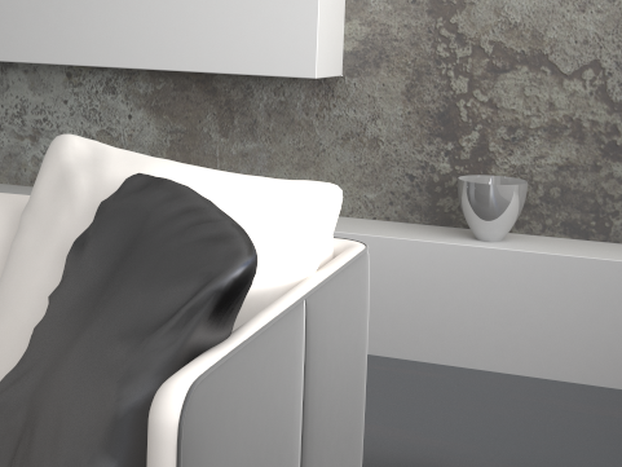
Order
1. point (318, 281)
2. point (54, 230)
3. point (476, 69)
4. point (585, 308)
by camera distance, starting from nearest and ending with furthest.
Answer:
point (318, 281) < point (54, 230) < point (585, 308) < point (476, 69)

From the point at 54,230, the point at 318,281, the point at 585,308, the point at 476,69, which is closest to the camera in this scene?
the point at 318,281

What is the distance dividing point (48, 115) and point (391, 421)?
191 cm

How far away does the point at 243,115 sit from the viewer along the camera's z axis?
3.99 metres

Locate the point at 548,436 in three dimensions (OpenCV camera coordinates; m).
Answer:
(0.62, 0.53, 3.02)

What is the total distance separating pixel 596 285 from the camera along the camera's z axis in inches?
134

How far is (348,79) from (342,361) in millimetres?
2115

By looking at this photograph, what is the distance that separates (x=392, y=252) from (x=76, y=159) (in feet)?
5.94

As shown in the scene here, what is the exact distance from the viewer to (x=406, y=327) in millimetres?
3626

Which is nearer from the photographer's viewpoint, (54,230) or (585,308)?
(54,230)

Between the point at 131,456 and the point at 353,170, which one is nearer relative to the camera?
the point at 131,456

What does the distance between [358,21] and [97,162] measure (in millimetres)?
2061

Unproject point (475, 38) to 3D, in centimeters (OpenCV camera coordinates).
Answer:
(53, -64, 368)

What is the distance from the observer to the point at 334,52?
12.3ft

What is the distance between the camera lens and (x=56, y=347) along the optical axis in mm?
1620

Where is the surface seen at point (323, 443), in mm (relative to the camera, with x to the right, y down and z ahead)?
(19, 323, 1789)

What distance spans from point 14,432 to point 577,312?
7.27ft

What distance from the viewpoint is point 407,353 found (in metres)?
3.64

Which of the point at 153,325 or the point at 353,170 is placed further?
the point at 353,170

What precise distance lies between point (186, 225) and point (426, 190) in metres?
2.38

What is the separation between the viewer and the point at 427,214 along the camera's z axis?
3.83m

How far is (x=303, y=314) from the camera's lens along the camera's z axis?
5.35 ft

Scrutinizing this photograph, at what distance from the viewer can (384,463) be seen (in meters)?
2.79
